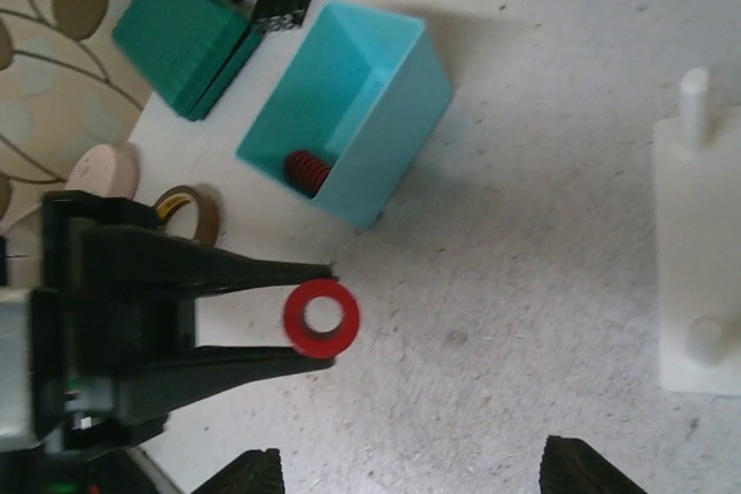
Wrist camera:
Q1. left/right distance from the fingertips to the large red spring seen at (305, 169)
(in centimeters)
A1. 8.2 cm to the left

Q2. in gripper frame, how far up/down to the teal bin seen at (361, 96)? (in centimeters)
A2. 3.9 cm up

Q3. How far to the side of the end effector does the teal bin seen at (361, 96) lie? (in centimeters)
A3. 4.1 cm to the left

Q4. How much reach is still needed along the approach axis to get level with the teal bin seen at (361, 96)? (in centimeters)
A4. 38.8 cm

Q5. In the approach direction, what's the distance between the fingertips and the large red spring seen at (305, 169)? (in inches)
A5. 13.0 in

